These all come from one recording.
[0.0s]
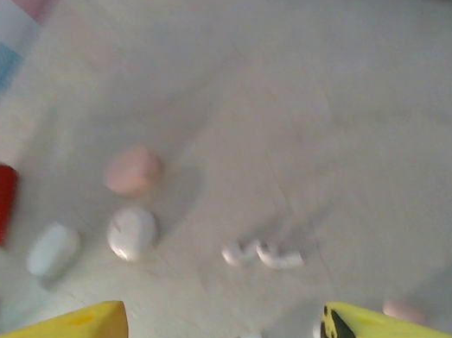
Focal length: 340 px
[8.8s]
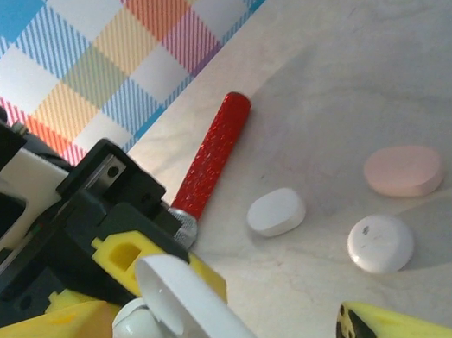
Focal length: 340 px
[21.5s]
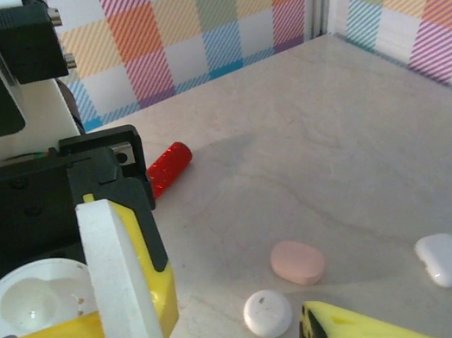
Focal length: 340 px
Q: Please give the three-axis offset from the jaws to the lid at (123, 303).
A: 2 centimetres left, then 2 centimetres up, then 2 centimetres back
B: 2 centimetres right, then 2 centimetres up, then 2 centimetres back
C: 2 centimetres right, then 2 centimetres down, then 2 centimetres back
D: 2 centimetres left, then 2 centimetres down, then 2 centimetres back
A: A
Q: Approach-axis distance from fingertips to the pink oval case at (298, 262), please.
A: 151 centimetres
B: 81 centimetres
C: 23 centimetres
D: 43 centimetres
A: C
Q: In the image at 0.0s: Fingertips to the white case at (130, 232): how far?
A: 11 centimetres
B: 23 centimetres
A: B
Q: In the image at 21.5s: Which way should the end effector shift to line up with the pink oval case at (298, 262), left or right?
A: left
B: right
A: B
